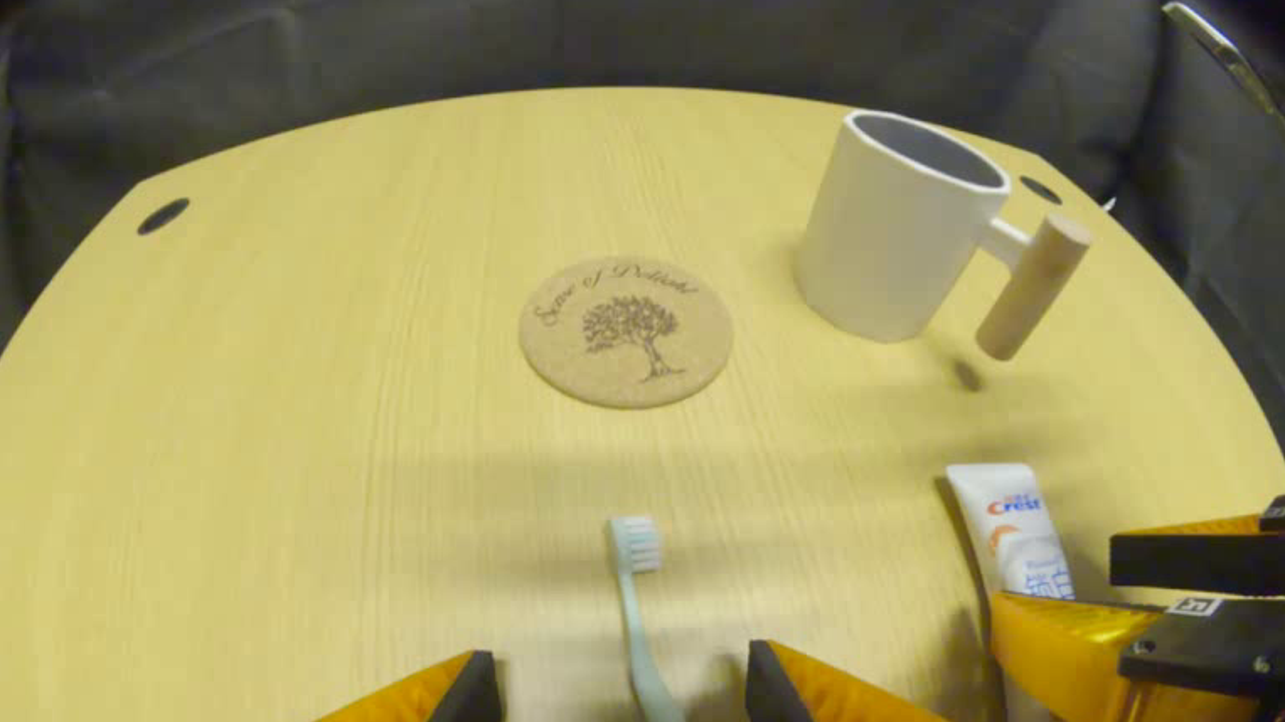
(1) Looking at a transparency of this image from the side where it reads correctly, is the white wooden-handled cup to the left or right?
Solution: Right.
(2) For the quickest grab of the toothpaste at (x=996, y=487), should the gripper parked at the left or right edge of the picture be used?
Solution: Right.
